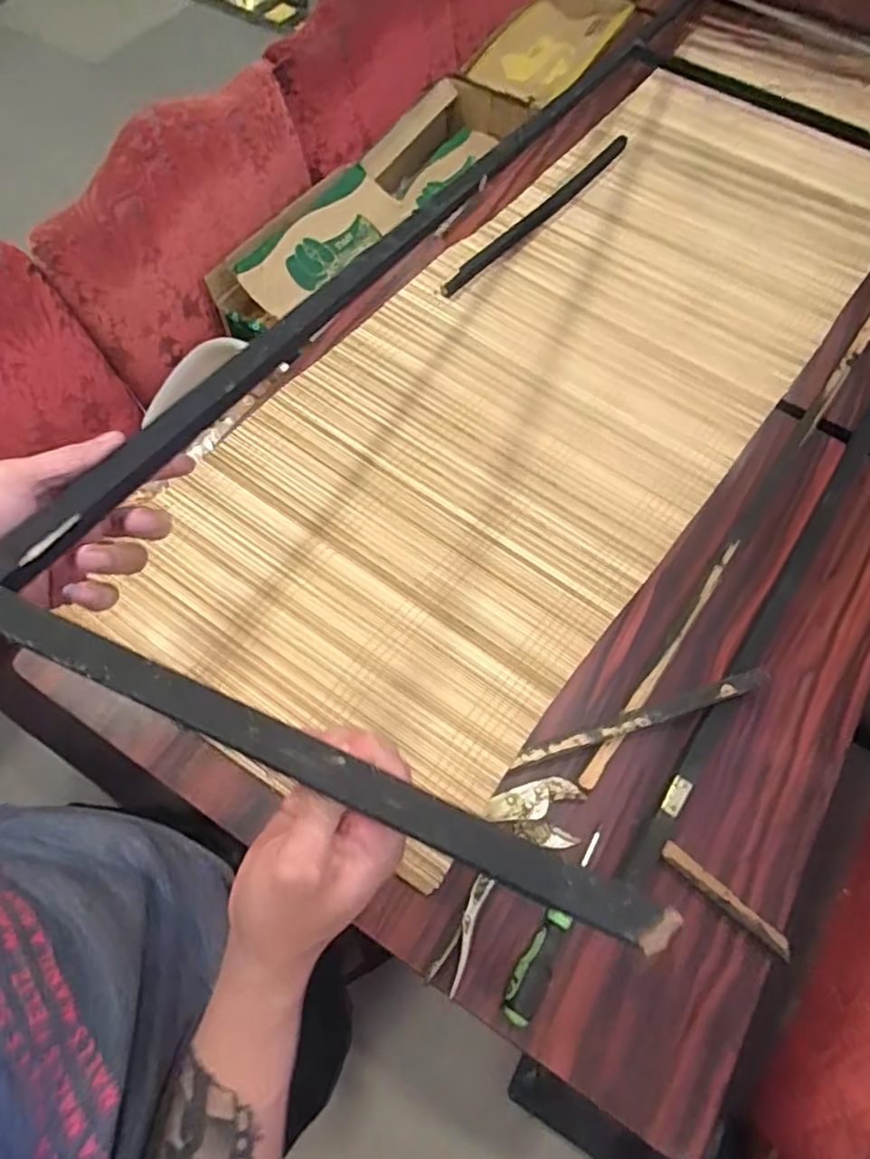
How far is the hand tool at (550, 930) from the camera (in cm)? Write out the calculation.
Edges: (597, 830), (509, 1024)
Actual span parallel to the image plane: about 19.8 cm
Span in the image = sqrt((597 - 509)^2 + (1024 - 830)^2) = 213 px
Focal length: about 610 px
Distance = focal length * actual span / span in the image = 610 * 19.8 / 213 = 56.7 cm
